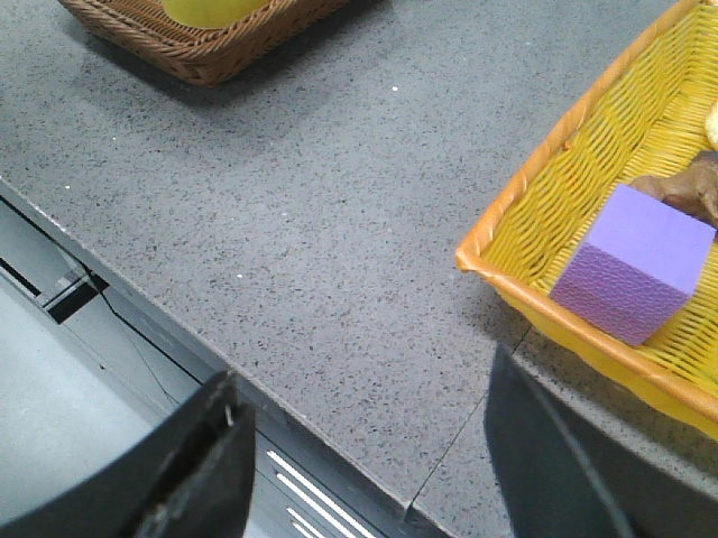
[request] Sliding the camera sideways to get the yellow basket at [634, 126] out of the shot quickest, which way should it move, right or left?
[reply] left
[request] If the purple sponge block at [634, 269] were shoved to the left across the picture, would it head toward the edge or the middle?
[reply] the middle
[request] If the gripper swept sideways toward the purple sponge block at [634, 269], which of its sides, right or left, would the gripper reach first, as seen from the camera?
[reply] left
